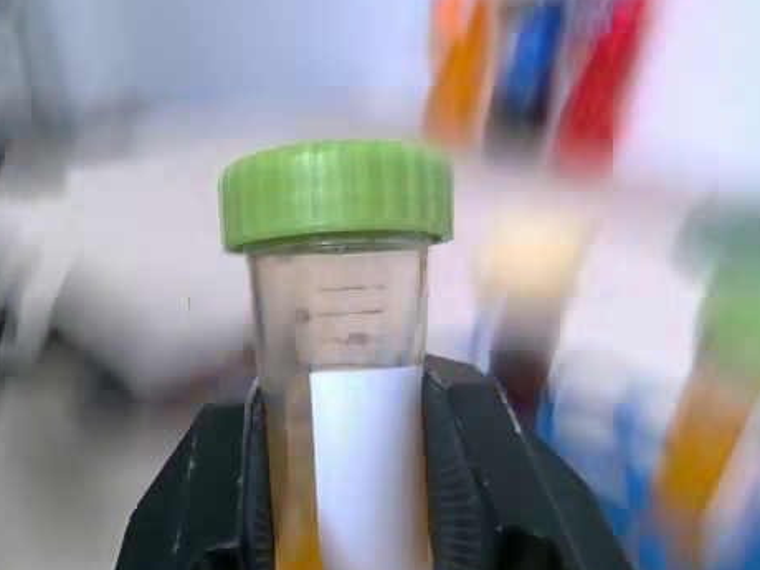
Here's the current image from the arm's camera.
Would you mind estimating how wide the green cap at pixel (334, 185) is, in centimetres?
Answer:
1.1 cm
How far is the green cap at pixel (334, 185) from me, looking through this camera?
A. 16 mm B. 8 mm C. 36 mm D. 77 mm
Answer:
D
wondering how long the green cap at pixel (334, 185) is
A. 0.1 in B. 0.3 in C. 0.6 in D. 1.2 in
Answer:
D
